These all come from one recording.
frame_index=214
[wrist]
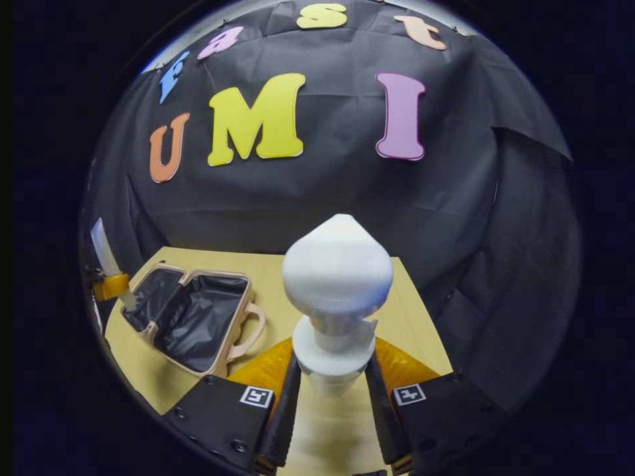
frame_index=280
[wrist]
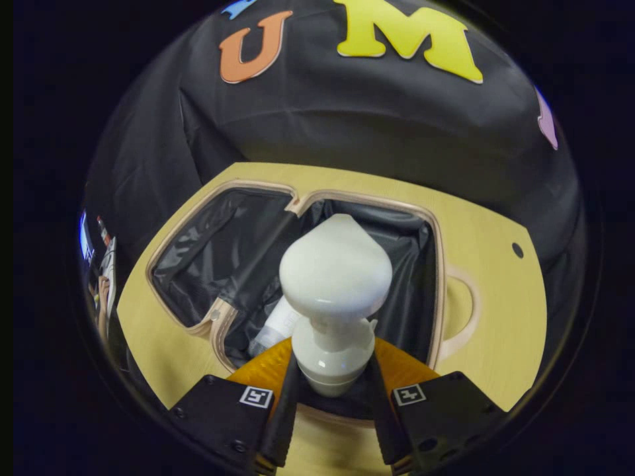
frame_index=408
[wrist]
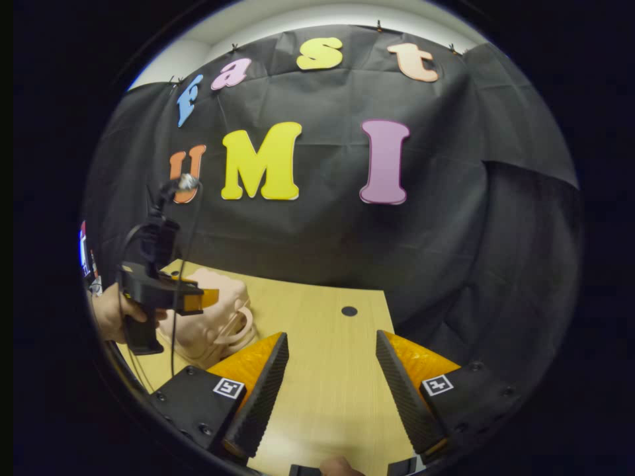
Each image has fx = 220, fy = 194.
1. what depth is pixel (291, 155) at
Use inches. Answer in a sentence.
The camera depth at pixel (291, 155) is 29.0 inches.
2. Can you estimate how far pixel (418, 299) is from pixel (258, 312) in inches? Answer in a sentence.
Between pixel (258, 312) and pixel (418, 299), the distance is 26.2 inches.
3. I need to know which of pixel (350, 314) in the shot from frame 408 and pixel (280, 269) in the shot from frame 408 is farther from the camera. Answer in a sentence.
Of pixel (350, 314) in the shot from frame 408 and pixel (280, 269) in the shot from frame 408, the one farther from the camera is pixel (280, 269) in the shot from frame 408.
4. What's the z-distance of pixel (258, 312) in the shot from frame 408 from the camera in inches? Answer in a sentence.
The z-distance from the camera to pixel (258, 312) in the shot from frame 408 is 26.2 inches.
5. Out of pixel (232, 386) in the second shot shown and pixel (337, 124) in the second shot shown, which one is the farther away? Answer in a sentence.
For pixel (232, 386) in the second shot shown versus pixel (337, 124) in the second shot shown, the deeper object is pixel (337, 124) in the second shot shown.
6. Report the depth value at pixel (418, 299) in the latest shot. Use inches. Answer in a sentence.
The distance between the camera and pixel (418, 299) in the latest shot comes out to 33.0 inches.
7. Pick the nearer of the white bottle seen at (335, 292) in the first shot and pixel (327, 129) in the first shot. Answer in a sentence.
The white bottle seen at (335, 292) in the first shot and pixel (327, 129) in the first shot differ in depth, and the closer of them is the white bottle seen at (335, 292) in the first shot.
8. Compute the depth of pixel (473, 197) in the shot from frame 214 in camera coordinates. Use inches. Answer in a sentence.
The distance between the lens and pixel (473, 197) in the shot from frame 214 is 26.7 inches.
